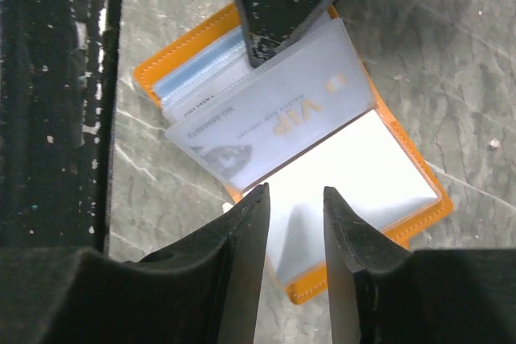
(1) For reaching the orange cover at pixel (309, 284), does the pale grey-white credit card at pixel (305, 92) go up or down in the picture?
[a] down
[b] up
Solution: a
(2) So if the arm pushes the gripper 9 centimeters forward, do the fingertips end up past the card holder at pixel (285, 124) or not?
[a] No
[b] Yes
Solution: b
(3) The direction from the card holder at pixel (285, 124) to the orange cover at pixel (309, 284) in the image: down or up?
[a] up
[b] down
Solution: b
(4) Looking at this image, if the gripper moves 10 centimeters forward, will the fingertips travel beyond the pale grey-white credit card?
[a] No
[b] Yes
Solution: b
